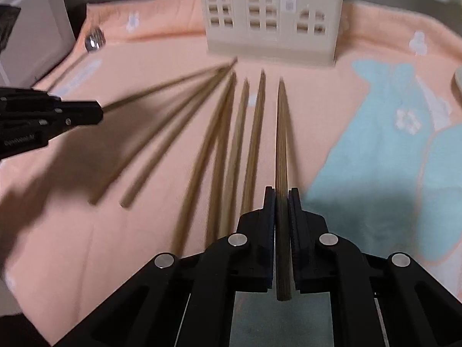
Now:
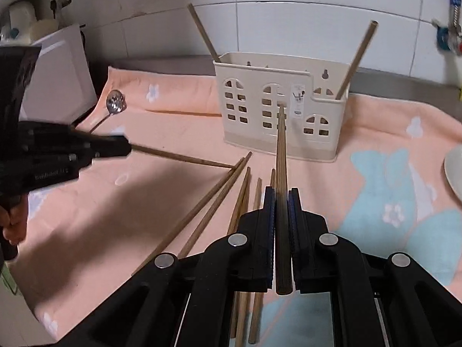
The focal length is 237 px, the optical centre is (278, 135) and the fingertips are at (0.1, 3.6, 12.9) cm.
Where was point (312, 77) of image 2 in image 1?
out of view
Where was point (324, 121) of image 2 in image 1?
[319, 16]
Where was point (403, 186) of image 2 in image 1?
[413, 96]
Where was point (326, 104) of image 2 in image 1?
out of view
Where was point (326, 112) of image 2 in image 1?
[321, 6]
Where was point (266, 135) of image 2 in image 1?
[254, 38]
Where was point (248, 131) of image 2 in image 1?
[234, 36]
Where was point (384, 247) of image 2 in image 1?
[403, 154]
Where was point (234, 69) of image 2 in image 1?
out of view
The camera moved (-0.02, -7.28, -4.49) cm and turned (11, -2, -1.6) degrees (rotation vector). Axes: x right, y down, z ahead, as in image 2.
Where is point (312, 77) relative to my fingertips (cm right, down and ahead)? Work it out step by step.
In image 1: out of view, so can't triangulate
Depth by eye ≈ 28.8 cm
Right of the camera ≈ 4.3 cm
Down from the camera ≈ -7.3 cm
Offset = (right, down, depth) - fingertips = (4.3, -7.3, 28.8) - (0.1, 3.6, 12.9) = (4.2, -10.9, 15.9) cm
Between the fingers? no
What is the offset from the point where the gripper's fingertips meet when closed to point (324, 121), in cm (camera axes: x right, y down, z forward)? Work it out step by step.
In image 1: (319, 16)
Lens distortion: too large to triangulate
Depth by eye ≈ 32.4 cm
Right of the camera = (x - centre x) · depth / focal length = (324 - 278) · 32.4 / 237 = 6.3 cm
Down from the camera = (y - centre y) · depth / focal length = (121 - 135) · 32.4 / 237 = -1.9 cm
Offset = (right, down, depth) - fingertips = (6.3, -1.9, 32.4) - (0.1, 3.6, 12.9) = (6.2, -5.5, 19.5) cm
Between the fingers? no
